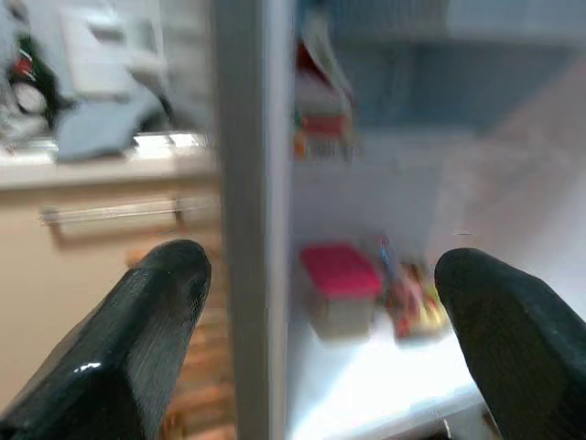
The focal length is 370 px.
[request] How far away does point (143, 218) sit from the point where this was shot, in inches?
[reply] approximately 23.2 in
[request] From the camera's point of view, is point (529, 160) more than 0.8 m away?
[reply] no
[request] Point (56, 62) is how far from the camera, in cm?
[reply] approximately 84.6 cm
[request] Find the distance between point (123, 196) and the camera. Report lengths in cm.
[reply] approximately 56.6 cm
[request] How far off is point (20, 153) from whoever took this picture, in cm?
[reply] approximately 53.0 cm
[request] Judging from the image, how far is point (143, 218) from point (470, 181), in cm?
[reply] approximately 47.4 cm
